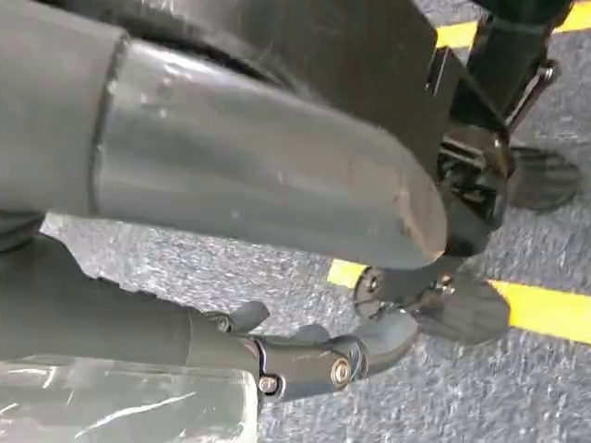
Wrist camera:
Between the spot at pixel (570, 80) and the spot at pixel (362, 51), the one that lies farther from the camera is the spot at pixel (570, 80).
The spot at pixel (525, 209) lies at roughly 0.63 metres from the camera.
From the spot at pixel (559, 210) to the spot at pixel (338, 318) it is 0.41 metres.
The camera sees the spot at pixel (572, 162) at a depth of 0.62 metres.
